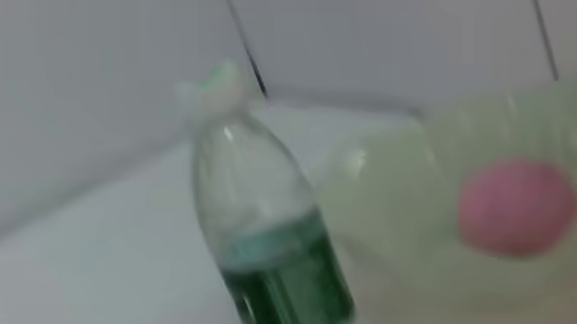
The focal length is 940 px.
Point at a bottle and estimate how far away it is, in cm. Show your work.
Position in the image: (261, 221)
Opposite edges: (212, 255), (318, 209)
Size in pixels = √((318 - 212)² + (255 - 209)²) = 116 px
Real size ≈ 5.8 cm
Distance from the camera = focal length × real size / size in pixels = 940 × 5.8 / 116 = 47.0 cm
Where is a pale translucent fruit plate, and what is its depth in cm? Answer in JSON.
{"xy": [389, 187], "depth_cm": 62.0}
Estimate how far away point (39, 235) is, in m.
0.88
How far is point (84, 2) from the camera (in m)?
0.92
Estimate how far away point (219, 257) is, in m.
0.48
